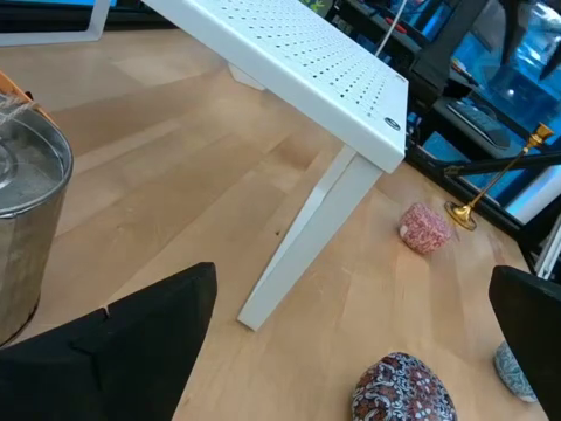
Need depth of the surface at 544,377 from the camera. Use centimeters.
About 7.9 centimeters.
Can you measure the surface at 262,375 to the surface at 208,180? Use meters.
About 0.185 meters.
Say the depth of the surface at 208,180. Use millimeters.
About 354 millimeters.
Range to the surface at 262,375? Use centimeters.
About 23.4 centimeters.
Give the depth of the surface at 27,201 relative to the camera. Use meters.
About 0.140 meters.
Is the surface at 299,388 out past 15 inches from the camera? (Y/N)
N.
